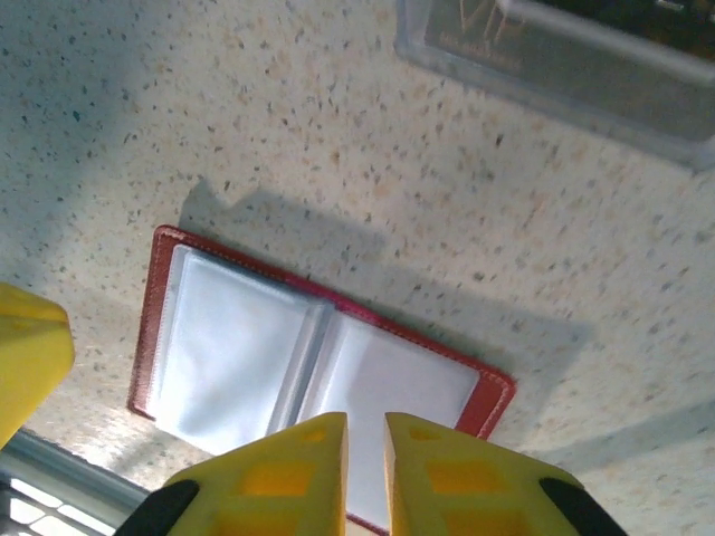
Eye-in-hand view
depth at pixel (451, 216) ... 6.2in
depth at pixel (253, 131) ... 6.5in
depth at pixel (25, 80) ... 7.2in
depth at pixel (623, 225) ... 5.7in
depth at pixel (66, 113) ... 7.2in
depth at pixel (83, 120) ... 7.2in
